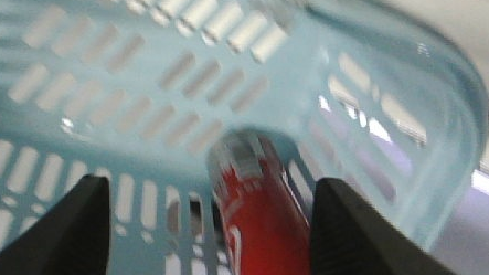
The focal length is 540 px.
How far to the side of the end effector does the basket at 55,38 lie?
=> Left: 9.7 centimeters
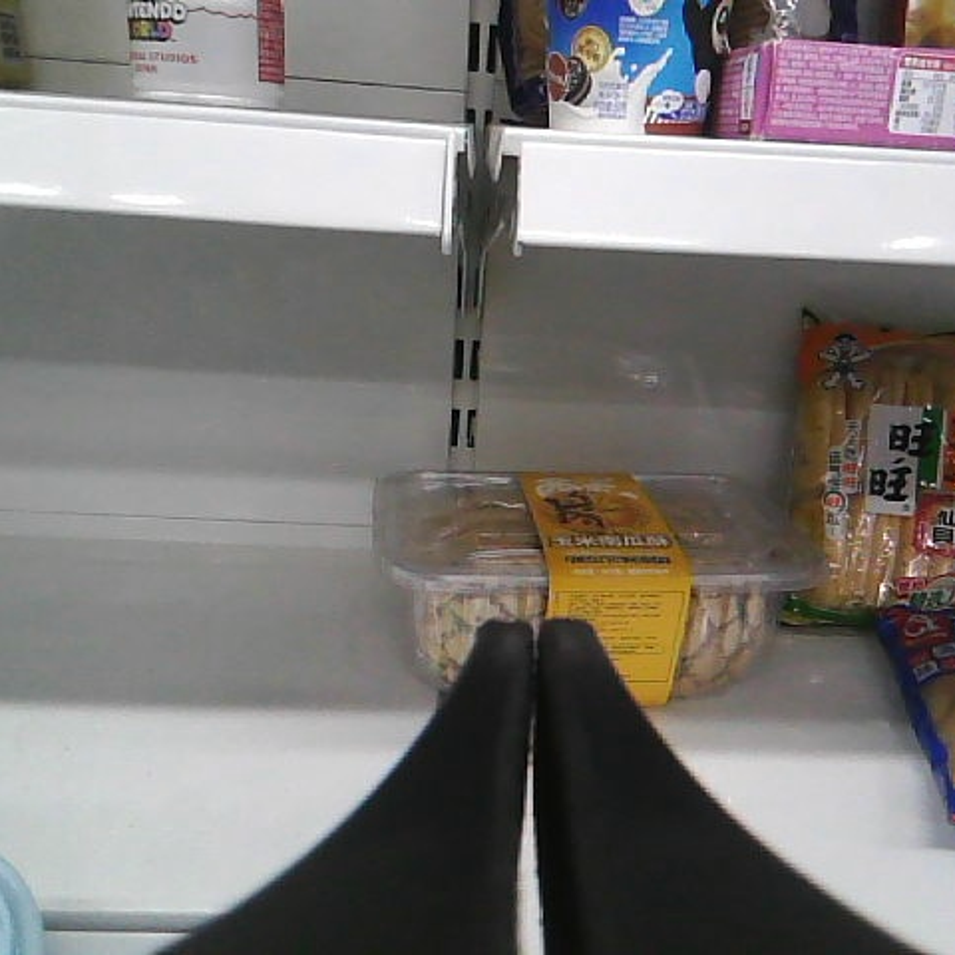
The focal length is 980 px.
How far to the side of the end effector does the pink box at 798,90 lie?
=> Right: 9.5 centimeters
